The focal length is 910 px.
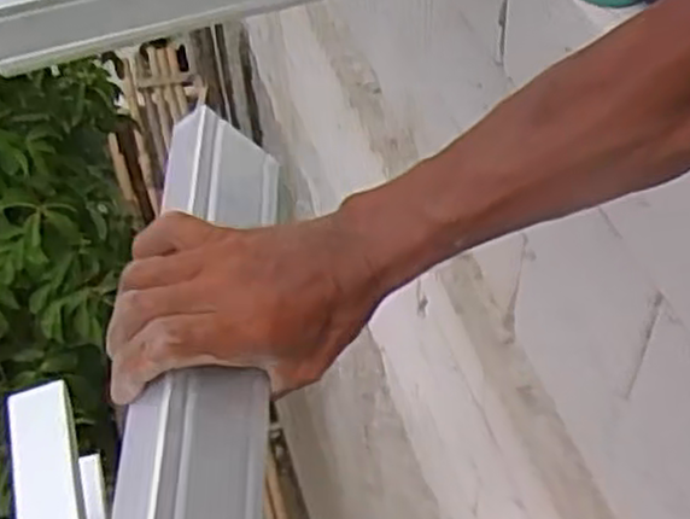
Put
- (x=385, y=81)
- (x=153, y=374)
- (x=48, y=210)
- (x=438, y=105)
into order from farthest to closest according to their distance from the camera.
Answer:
1. (x=48, y=210)
2. (x=385, y=81)
3. (x=438, y=105)
4. (x=153, y=374)

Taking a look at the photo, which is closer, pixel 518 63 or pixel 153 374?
pixel 153 374

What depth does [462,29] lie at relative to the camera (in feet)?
3.80

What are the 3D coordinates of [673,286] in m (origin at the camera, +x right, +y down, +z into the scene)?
(0.305, 0.025, 0.837)

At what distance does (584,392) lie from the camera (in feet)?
3.67

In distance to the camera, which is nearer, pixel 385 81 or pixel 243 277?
pixel 243 277

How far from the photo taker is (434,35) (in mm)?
1244

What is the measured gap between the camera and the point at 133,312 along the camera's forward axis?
18.78 inches

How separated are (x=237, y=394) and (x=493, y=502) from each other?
135.7 centimetres

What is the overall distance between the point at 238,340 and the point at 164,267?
0.193 feet

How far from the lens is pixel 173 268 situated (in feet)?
1.61

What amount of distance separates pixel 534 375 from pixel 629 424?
26.4 centimetres

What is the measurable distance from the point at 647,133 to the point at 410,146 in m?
1.14

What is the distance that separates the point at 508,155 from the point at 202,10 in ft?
1.99

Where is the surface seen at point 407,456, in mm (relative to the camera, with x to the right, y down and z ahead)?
(173, 539, 2559)

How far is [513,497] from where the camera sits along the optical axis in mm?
1620

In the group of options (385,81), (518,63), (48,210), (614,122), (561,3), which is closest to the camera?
(614,122)

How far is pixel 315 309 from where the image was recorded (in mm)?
496

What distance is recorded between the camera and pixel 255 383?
51.6cm

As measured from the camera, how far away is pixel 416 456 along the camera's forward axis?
2447mm

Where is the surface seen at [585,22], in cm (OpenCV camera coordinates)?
(22.8, -22.4, 83.6)

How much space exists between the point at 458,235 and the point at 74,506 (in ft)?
0.83

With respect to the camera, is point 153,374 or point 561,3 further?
point 561,3
